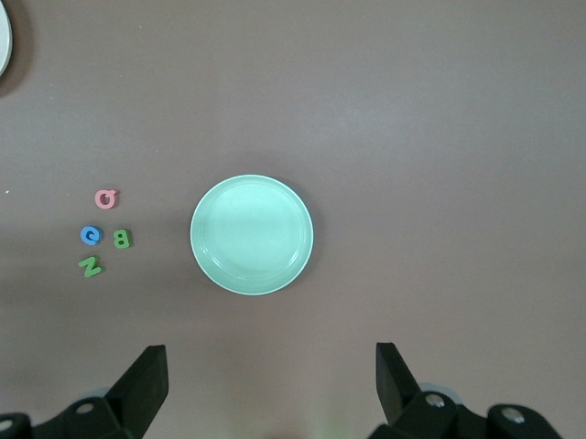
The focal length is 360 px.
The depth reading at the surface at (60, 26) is 54.8 cm.
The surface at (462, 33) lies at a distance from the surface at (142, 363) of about 62.1 cm.
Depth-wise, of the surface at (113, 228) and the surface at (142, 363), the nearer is the surface at (142, 363).
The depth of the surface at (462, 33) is 54.1 cm.
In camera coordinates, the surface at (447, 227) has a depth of 58.8 cm.
